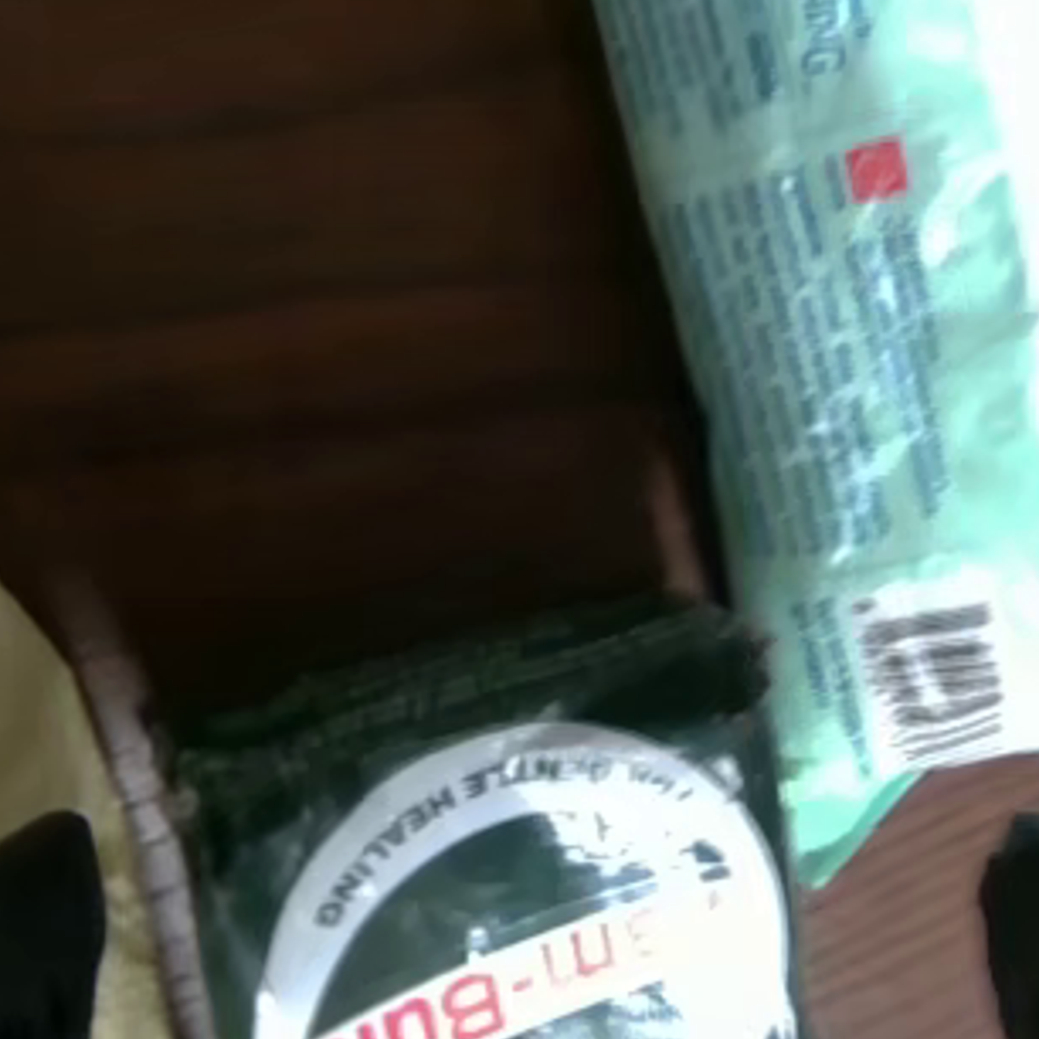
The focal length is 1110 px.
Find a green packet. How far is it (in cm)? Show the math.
Position in the image: (483, 823)
Edge pixels: (196, 933), (783, 840)
Apparent span = sqrt((783 - 196)^2 + (933 - 840)^2) = 594 px
Physical span ≈ 5.9 cm
Depth = focal length * physical span / apparent span = 1110 * 5.9 / 594 = 11.0 cm
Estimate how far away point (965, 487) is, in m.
0.110
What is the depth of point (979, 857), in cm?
15.9
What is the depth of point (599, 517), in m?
0.133
